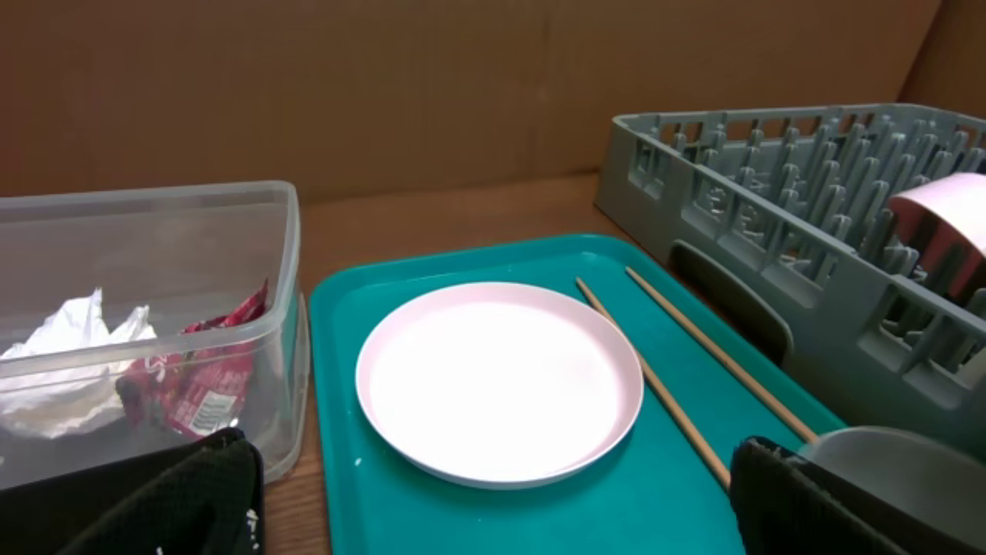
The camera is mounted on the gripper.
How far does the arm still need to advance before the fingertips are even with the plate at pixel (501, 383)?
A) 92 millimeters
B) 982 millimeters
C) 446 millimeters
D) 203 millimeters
D) 203 millimeters
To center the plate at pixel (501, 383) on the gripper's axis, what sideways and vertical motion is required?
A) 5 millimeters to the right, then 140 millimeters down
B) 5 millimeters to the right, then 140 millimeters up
A) 5 millimeters to the right, then 140 millimeters down
